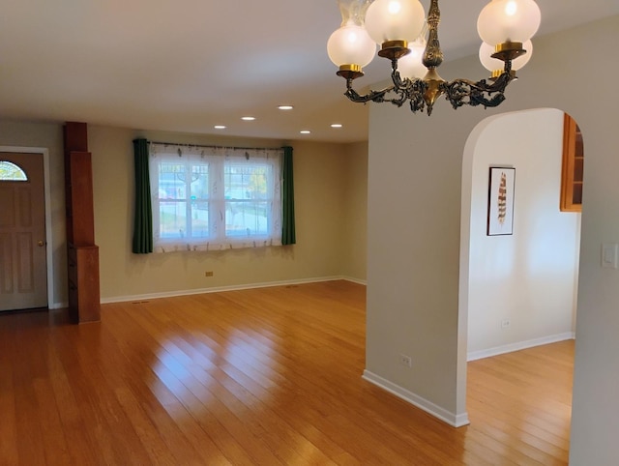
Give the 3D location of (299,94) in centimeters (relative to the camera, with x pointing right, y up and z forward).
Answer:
(-9, 121, 421)

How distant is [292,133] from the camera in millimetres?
7160

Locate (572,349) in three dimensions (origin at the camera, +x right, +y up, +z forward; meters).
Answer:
(2.65, -1.18, 4.89)

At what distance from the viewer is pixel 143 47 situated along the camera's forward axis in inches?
114

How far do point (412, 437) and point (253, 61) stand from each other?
264 cm

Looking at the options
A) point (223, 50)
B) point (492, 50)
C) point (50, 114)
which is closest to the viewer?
point (492, 50)

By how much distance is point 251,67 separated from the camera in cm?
332

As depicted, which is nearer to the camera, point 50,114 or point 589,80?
point 589,80

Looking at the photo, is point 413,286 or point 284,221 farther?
point 284,221

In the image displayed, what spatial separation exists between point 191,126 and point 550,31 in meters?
4.78

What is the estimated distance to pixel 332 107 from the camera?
16.0 ft

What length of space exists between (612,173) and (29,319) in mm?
6239

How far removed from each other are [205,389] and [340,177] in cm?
554

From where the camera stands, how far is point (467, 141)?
3.09m

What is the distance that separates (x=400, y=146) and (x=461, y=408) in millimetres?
1886

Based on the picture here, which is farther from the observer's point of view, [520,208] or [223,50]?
[520,208]

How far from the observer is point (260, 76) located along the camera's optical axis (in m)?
3.59

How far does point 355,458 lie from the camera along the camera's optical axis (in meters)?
2.84

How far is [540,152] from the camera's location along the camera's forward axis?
4.75 metres

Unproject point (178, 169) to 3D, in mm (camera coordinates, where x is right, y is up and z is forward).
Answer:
(-1936, 936, 7152)

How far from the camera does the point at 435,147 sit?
330 cm

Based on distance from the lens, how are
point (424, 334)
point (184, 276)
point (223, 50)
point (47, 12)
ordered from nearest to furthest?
point (47, 12) < point (223, 50) < point (424, 334) < point (184, 276)

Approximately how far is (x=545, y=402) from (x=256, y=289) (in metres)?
5.03
